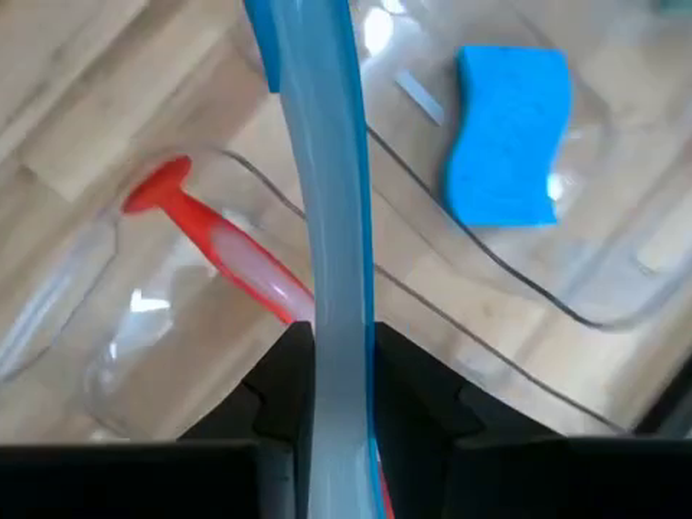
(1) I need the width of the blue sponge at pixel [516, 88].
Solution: 6.0 centimeters
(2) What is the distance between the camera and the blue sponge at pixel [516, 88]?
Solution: 27.2 centimeters
